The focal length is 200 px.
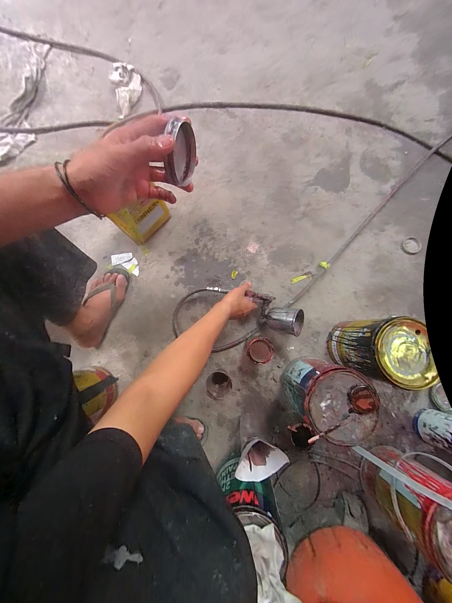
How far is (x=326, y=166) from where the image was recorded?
74.9 centimetres

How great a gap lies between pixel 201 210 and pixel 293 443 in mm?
798

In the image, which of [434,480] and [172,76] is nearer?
[434,480]

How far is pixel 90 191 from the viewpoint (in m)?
0.25

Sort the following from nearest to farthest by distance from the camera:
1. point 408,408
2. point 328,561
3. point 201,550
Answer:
point 201,550 < point 328,561 < point 408,408

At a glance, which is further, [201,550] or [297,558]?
[297,558]

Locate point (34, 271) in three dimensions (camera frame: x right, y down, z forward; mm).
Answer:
(-358, -57, 374)

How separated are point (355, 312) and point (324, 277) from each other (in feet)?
0.51

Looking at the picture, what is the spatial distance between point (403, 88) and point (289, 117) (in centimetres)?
51.0

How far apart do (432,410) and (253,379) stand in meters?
0.56

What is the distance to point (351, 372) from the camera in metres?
0.46

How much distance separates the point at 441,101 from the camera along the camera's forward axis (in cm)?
81.7

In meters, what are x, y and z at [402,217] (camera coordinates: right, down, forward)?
(0.652, -0.312, 0.738)

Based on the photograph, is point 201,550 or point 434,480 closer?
point 201,550

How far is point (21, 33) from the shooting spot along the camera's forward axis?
2.742 feet

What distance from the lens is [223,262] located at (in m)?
0.70

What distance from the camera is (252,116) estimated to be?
77.1 cm

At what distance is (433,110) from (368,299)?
2.792ft

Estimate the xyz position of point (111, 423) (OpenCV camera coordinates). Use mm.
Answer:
(-128, 135, 222)

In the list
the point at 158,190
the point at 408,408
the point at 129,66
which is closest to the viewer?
the point at 158,190

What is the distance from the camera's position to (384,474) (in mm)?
531

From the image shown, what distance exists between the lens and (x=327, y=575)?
0.45 m

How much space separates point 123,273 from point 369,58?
1.34 meters
